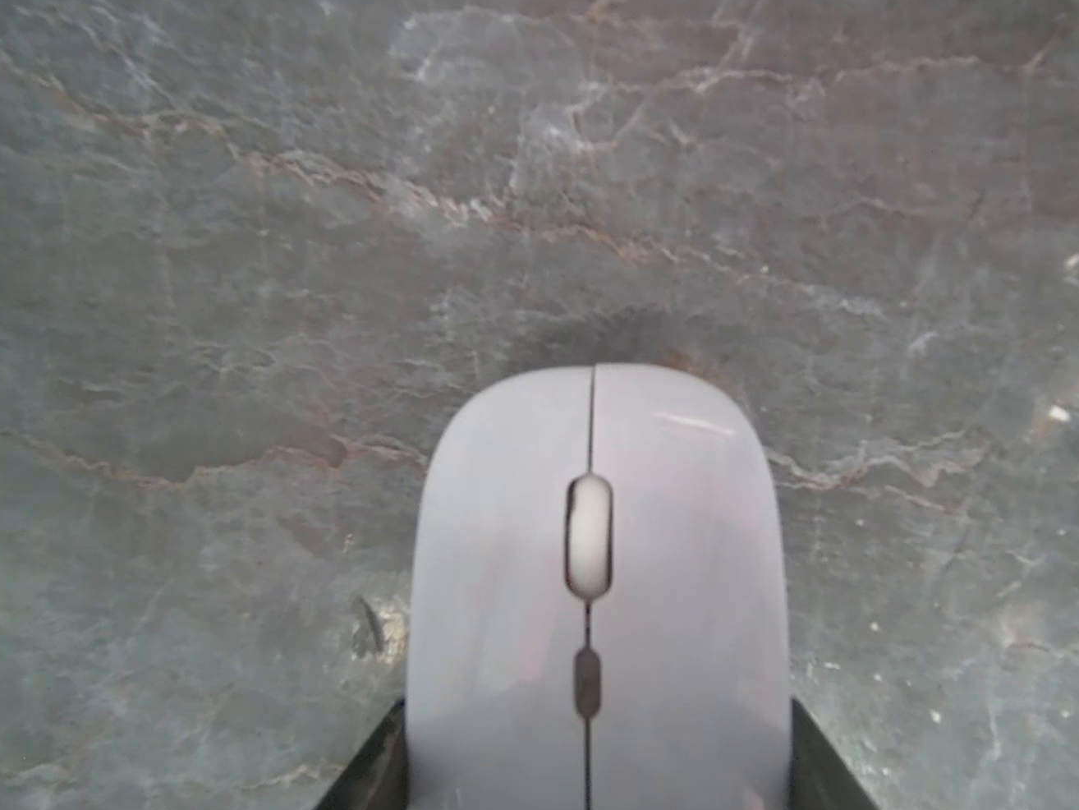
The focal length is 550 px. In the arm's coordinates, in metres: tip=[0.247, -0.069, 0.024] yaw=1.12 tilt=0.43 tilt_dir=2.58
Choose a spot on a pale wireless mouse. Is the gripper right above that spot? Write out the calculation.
Pale wireless mouse: pixel (598, 702)
Going straight down, the gripper lands at: (592, 740)
Error right in the image ≈ 0.000 m
Error up in the image ≈ 0.016 m
Image right, in the arm's axes = (cos(yaw), sin(yaw)) = (cos(1.12), sin(1.12)) = (0.436, 0.900)
Image up, in the arm's axes = (-sin(yaw), cos(yaw)) = (-0.900, 0.436)
Move = error right × image right + error up × image up = 0.000 × (0.436, 0.900) + 0.016 × (-0.900, 0.436) = (-0.014, 0.007) m
New position = tip + move = (0.247, -0.069) + (-0.014, 0.007) = (0.233, -0.062) m
Length of the move = √((-0.014)² + 0.007²) = 0.016 m
Lined up (within 0.02 m)? 0.016 < 0.02, so yes
